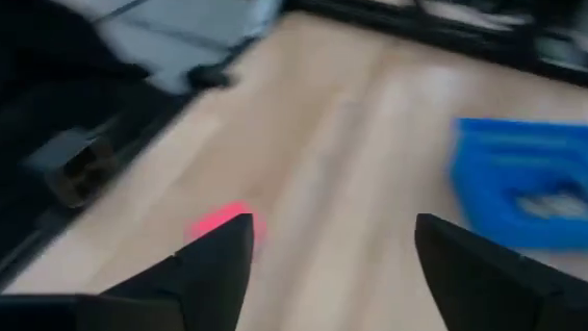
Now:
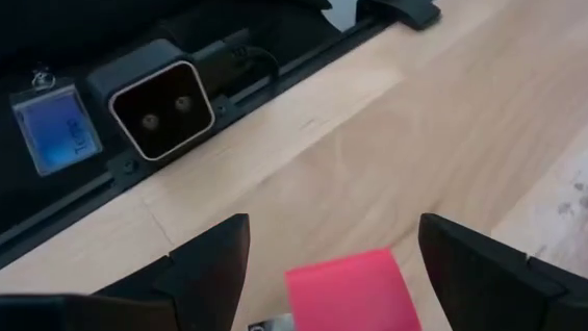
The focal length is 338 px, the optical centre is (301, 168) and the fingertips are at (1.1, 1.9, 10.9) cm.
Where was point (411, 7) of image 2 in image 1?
[218, 78]
